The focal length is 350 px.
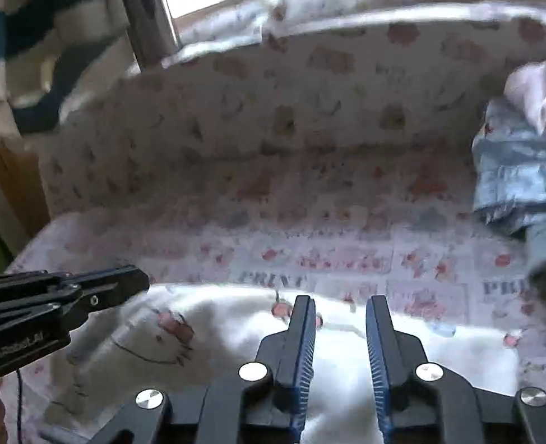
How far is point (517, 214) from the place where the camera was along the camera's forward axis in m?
0.200

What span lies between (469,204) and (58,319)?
0.968ft

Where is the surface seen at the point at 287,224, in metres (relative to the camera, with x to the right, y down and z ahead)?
(0.012, 0.002, 0.299)

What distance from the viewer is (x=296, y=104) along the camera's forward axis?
1.188 ft

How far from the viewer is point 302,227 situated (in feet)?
0.950

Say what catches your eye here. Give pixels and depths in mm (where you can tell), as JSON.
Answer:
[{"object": "padded patterned headboard", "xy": [341, 75], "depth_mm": 322}, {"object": "striped curtain", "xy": [19, 7]}]

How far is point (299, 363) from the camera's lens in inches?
3.29

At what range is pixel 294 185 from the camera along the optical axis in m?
0.346

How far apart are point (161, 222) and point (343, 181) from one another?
0.644ft

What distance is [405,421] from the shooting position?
6.3cm

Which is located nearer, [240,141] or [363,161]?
[363,161]

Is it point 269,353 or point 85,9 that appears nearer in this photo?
point 269,353

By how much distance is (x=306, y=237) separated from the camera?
27.7 cm

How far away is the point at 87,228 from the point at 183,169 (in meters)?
0.157

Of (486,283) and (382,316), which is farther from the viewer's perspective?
(486,283)

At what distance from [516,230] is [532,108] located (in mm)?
95

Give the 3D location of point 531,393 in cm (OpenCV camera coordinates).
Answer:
(5.7, 4.1, 5.5)

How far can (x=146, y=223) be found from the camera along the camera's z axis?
371 mm
